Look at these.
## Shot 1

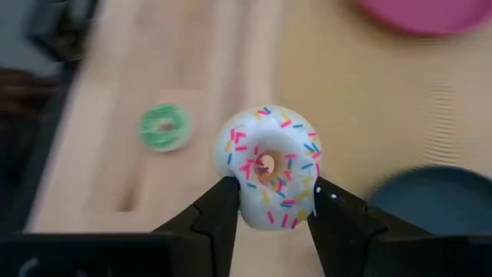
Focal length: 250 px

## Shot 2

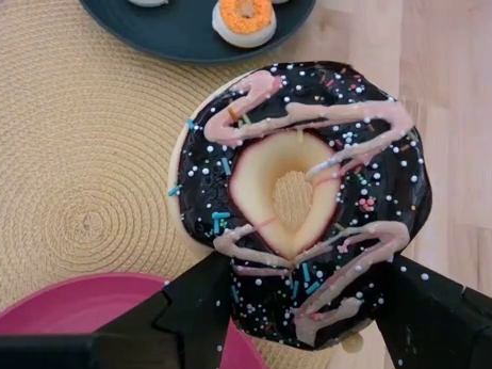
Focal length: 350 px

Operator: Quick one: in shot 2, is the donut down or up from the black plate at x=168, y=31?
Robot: down
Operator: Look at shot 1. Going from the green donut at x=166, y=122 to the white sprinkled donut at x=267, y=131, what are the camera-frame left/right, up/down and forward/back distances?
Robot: 3.5 in to the right, 0.5 in down and 6.0 in back
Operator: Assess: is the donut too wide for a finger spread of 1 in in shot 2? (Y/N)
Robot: Y
